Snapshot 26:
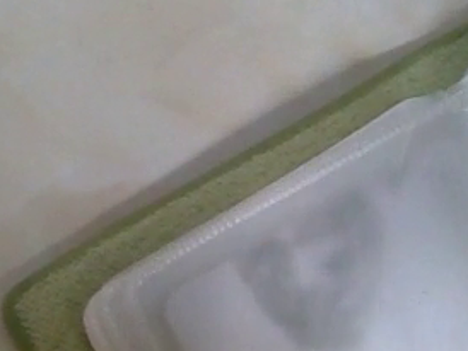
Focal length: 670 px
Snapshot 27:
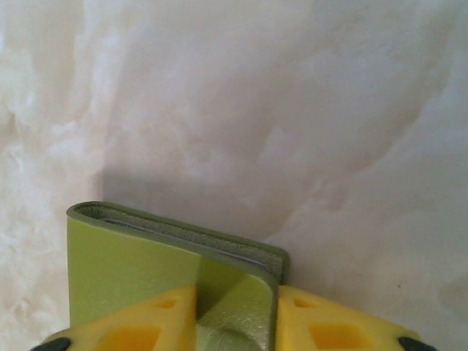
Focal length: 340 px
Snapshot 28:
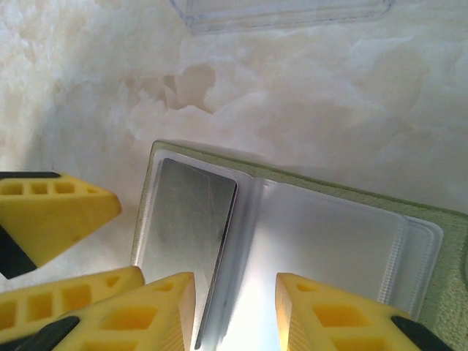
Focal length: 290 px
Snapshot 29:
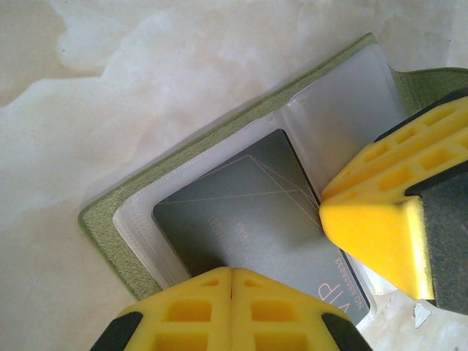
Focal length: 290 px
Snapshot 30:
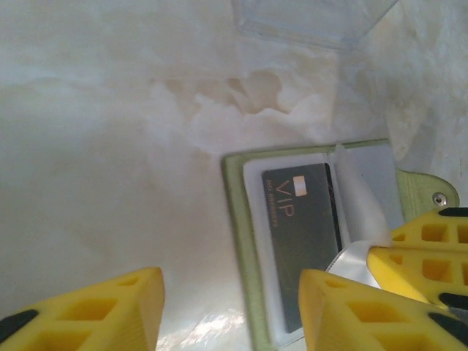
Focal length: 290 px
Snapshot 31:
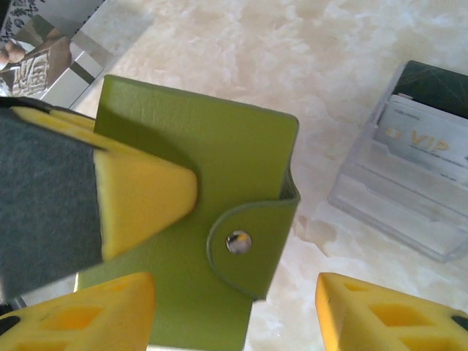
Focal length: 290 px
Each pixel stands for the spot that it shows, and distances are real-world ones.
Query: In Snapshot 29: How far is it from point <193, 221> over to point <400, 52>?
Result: They're about 6.0 inches apart.
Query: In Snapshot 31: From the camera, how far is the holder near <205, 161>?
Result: I'd say 4.3 inches.
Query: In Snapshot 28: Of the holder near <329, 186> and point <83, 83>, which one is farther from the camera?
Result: Point <83, 83> sits farther back.
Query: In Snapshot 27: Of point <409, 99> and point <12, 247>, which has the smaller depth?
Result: Point <409, 99>, by the look of it.
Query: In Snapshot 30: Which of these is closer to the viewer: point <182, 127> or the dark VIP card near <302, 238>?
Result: Should be point <182, 127>.
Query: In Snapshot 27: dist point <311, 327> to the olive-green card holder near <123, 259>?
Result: Looks like 2.3 inches.
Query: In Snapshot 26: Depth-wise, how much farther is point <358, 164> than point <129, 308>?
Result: Depth difference is 0.8 inches.
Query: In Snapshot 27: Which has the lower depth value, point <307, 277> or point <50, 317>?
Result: Pretty sure it's point <307, 277>.
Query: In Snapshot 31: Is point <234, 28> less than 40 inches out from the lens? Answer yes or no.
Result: Yes.
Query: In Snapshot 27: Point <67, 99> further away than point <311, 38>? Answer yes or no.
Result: Yes.
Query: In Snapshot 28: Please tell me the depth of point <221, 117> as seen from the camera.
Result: About 6.1 inches.
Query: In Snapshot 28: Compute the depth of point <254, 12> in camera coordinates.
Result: Looks like 5.7 inches.
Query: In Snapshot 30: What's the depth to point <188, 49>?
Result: Estimated at 5.8 inches.
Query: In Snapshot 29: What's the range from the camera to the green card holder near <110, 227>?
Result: Around 3.4 inches.
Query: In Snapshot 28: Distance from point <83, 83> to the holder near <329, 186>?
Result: 8.0 inches or so.
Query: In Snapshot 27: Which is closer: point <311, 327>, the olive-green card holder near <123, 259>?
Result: It's point <311, 327>.
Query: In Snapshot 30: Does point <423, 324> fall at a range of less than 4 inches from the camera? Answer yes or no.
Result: Yes.
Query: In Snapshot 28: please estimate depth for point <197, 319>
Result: Maybe 6.2 inches.
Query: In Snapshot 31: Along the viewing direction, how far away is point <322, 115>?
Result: 12.1 inches or so.
